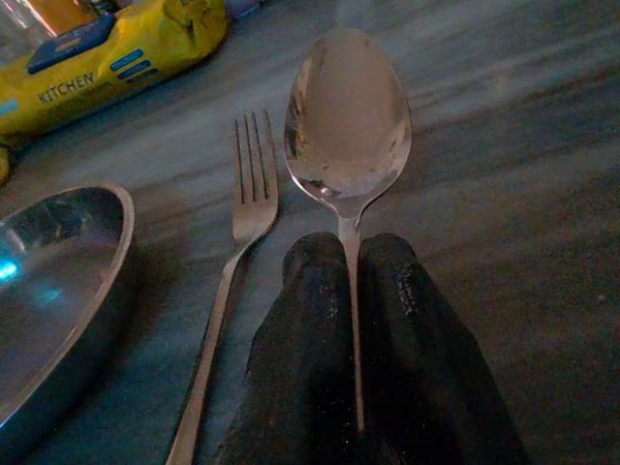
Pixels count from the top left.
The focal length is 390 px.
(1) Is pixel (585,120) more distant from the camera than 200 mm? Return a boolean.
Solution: False
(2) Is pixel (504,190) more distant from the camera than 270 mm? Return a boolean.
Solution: False
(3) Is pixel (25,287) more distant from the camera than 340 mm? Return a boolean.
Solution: False
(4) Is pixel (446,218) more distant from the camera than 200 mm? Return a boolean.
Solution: False
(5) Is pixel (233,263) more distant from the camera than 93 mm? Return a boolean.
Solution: True
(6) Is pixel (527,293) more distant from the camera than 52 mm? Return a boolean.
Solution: True
